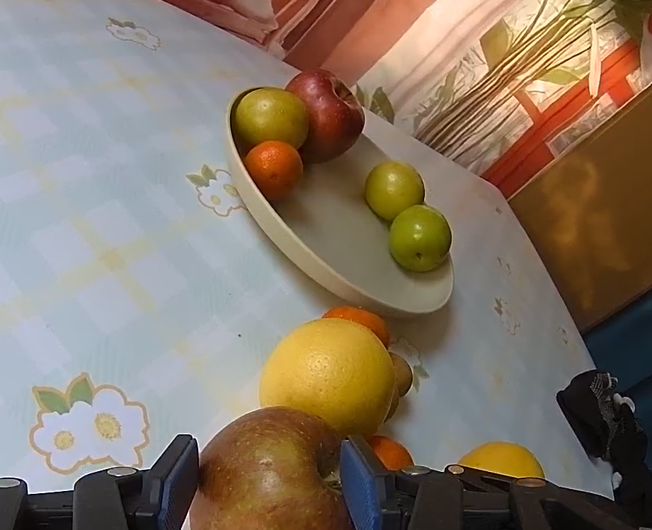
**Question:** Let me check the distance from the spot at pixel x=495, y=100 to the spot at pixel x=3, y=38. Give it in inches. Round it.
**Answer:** Estimated: 26 inches.

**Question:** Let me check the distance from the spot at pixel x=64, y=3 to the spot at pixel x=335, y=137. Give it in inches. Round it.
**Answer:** Estimated: 9 inches.

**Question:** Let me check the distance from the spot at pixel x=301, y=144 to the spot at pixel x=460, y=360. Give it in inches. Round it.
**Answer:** Estimated: 7 inches.

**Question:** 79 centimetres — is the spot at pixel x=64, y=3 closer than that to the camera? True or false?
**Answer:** True

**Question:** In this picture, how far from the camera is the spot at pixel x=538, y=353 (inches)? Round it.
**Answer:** About 19 inches.

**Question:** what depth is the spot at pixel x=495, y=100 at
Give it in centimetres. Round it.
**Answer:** Looks like 75 centimetres.

